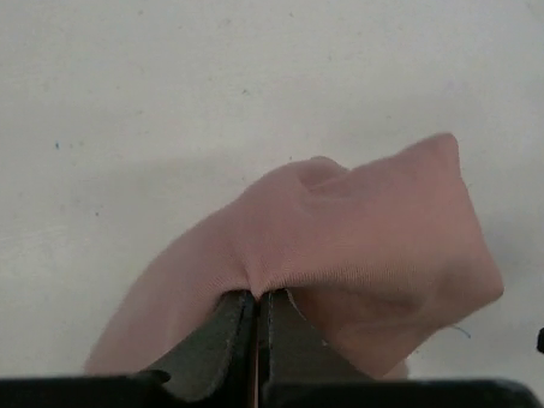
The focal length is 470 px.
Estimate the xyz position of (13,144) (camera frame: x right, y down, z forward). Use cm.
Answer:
(-20.0, -4.6, 36.8)

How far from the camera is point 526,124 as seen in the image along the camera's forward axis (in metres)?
0.447

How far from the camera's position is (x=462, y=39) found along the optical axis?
0.453 meters

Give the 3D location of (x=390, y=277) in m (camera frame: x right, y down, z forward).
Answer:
(0.037, 0.023, 0.145)

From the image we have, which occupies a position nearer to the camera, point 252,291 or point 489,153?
point 252,291

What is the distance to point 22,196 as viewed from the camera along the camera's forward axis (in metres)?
0.362

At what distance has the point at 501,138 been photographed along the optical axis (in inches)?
17.29

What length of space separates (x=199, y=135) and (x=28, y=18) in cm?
17.0

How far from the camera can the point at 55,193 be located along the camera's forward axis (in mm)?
366

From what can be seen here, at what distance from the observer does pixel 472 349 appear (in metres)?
0.395

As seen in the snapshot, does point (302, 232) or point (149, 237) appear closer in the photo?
point (302, 232)

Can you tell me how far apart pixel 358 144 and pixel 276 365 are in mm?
354

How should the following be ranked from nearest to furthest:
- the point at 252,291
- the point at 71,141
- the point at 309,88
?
the point at 252,291, the point at 71,141, the point at 309,88

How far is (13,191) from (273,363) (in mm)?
346

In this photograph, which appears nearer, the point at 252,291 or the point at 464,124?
the point at 252,291

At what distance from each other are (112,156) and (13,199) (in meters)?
0.079

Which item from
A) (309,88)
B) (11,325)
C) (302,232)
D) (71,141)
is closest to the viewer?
(302,232)

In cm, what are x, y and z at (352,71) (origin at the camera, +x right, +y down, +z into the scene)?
(7.4, -12.2, 42.6)

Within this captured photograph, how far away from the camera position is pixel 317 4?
1.423 ft

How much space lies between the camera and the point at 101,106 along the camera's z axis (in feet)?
1.260

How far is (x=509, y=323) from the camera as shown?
40.5 centimetres

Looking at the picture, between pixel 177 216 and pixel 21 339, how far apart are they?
141 mm

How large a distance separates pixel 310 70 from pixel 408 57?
0.100 meters
